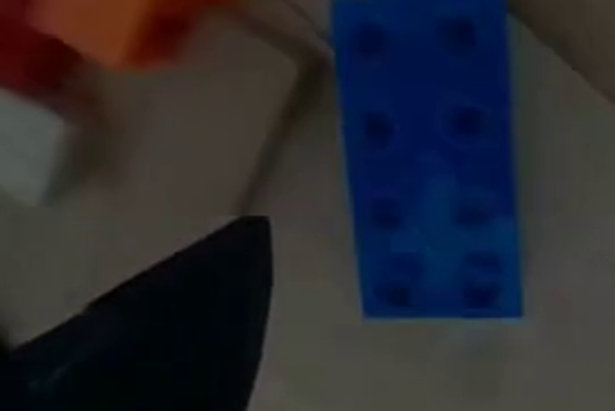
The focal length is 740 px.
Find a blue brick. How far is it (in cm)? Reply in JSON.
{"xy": [427, 151], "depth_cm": 14.2}
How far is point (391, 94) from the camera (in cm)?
14.0
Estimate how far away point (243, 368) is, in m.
0.099
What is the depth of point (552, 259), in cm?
16.0
